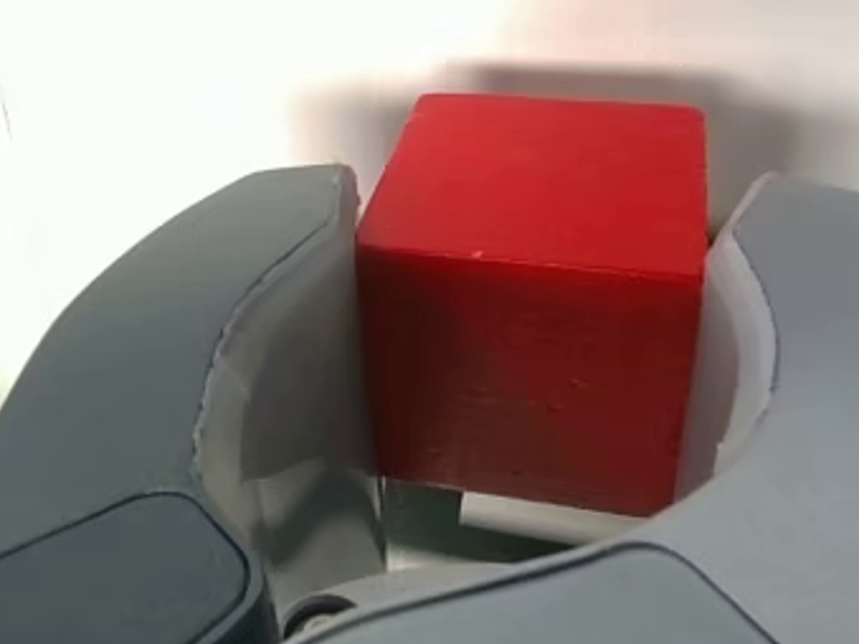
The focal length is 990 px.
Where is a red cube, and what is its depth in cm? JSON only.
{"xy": [530, 229], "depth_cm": 11.3}
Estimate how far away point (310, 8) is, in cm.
16.3
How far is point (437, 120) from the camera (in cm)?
13.5
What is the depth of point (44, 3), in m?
0.172
